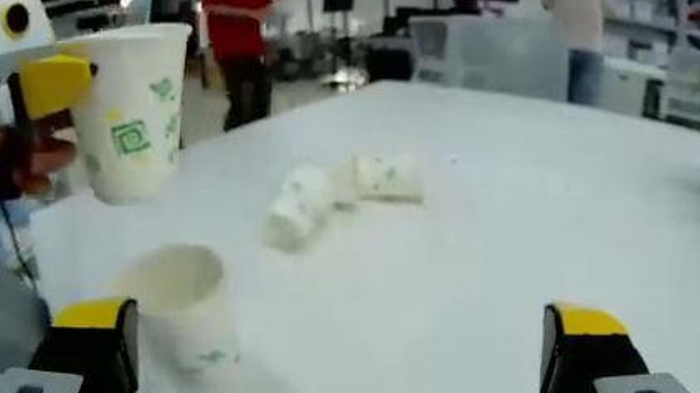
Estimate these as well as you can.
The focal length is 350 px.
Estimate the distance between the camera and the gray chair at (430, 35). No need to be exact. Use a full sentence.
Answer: Relative to the camera, the gray chair at (430, 35) sits at a depth of 88 inches.
